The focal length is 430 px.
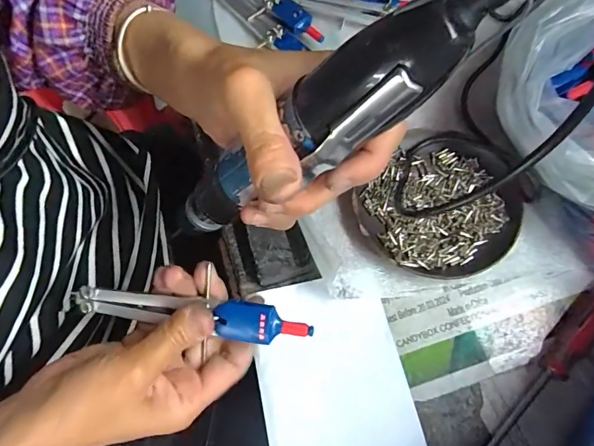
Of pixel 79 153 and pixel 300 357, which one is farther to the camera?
pixel 79 153

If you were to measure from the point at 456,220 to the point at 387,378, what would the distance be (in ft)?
0.401

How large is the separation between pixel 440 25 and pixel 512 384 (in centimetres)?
24.1

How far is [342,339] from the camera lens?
0.299 metres

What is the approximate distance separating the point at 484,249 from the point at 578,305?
0.074 metres

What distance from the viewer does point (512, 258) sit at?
0.312 metres

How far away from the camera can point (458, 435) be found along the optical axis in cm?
27.4

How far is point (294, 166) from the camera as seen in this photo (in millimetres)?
180

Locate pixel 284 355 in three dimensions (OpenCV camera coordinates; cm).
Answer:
(-0.9, 9.1, 29.7)

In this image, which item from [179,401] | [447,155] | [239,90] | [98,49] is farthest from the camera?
[447,155]

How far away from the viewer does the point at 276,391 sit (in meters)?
0.288

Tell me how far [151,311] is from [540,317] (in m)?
0.260

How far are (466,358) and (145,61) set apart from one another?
0.922 ft

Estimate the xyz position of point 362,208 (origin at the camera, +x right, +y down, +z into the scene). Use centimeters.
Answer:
(4.8, -1.1, 31.8)

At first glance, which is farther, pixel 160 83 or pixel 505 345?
pixel 505 345

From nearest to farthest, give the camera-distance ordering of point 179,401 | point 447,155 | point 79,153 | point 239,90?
point 239,90, point 179,401, point 447,155, point 79,153

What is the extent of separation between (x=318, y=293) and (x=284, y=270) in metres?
0.030

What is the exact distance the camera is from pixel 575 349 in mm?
273

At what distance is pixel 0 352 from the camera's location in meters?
0.258

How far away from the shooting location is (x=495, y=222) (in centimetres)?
31.0

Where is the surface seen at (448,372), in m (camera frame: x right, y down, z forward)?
(0.101, 0.100, 0.287)

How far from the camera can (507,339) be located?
293 mm

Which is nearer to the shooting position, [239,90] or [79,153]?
[239,90]
